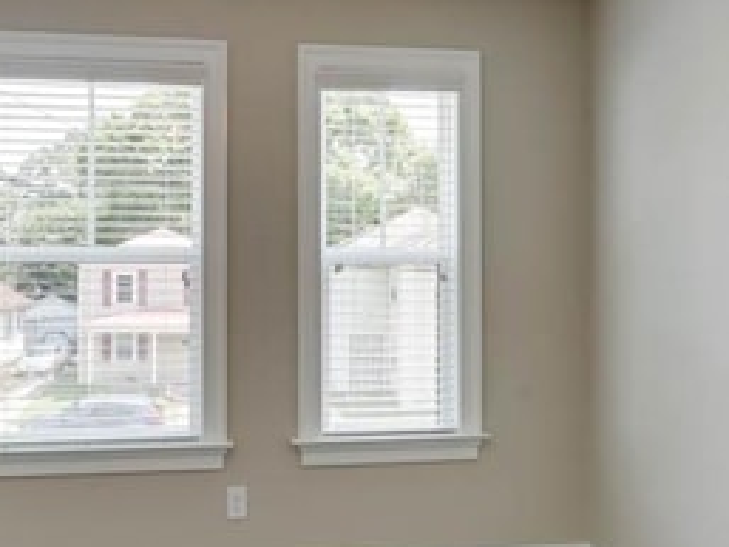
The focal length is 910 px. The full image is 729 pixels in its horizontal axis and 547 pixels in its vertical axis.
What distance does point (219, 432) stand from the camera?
3.65 meters

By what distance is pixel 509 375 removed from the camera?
3.91m

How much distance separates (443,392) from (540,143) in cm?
114

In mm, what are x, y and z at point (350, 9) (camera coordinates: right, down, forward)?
(-62, -1086, 3749)

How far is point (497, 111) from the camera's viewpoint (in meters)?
3.88

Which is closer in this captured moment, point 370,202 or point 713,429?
point 713,429

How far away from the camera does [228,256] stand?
3.64 meters

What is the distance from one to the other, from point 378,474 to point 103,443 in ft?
3.66

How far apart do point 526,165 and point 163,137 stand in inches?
60.1

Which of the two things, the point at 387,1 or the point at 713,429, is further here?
the point at 387,1

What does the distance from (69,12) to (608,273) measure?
94.3 inches

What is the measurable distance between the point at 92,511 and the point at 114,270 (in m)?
0.95

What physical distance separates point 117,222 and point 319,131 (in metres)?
0.89

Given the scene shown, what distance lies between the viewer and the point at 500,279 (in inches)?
154

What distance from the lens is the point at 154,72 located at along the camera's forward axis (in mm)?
3588

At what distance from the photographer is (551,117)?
3.94 m

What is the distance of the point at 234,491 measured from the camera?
3.67 meters

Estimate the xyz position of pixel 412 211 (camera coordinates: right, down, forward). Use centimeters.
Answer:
(20, -26, 385)

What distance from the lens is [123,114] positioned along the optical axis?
3583mm

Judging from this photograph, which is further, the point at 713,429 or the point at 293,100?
the point at 293,100

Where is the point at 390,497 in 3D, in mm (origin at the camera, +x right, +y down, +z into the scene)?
(101, 925, 3798)
